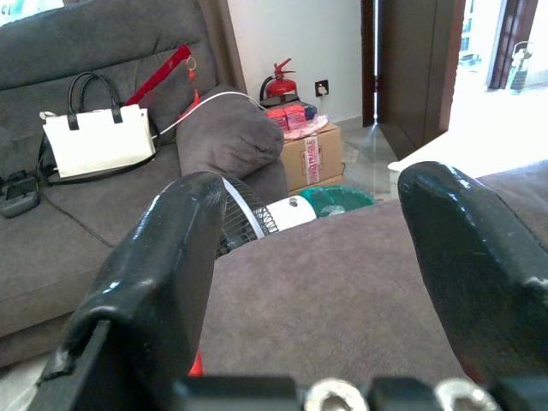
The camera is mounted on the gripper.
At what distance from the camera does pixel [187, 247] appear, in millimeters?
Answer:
66
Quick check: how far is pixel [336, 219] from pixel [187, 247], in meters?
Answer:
0.450
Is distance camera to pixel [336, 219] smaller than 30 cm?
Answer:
no
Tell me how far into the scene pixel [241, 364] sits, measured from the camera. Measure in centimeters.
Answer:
36.7
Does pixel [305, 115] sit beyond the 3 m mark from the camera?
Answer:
no
